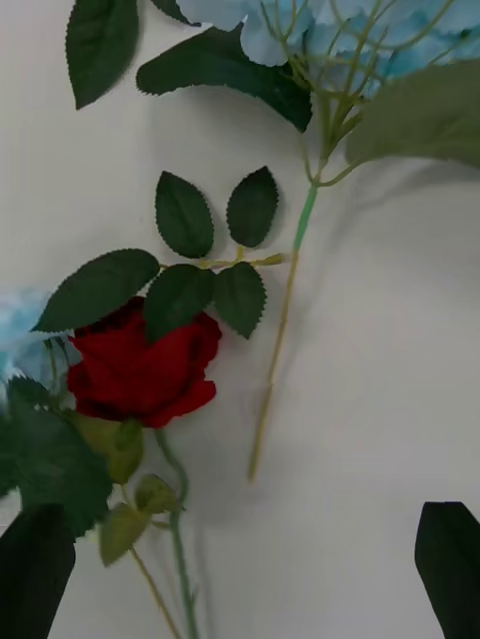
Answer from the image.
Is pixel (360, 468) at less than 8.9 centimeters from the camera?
No
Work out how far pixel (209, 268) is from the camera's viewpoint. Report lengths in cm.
Approx. 23.4 centimeters
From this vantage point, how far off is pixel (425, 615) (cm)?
Approx. 21.0 centimeters
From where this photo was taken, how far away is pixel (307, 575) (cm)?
Approx. 23.4 centimeters
